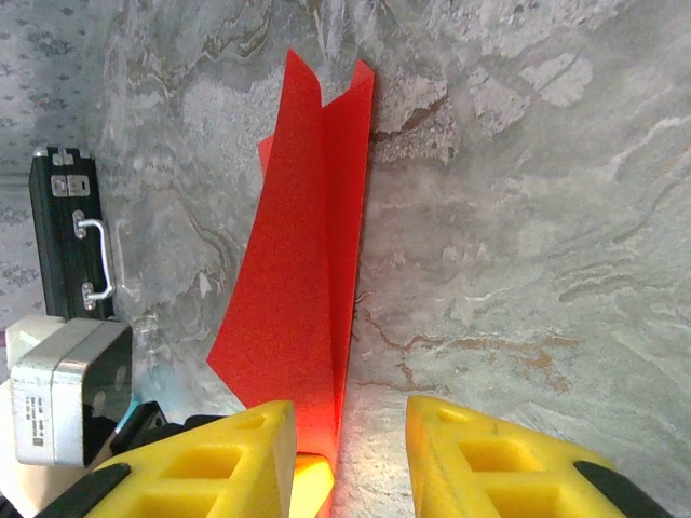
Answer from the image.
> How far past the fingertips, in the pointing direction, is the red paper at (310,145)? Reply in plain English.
Looks like 9 cm.
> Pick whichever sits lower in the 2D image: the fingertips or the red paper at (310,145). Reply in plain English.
The fingertips are lower in the 2D image.
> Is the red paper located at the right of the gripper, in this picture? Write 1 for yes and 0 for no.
0
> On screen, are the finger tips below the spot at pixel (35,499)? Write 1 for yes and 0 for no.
0.
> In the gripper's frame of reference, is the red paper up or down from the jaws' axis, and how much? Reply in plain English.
Offset is 4 cm up.
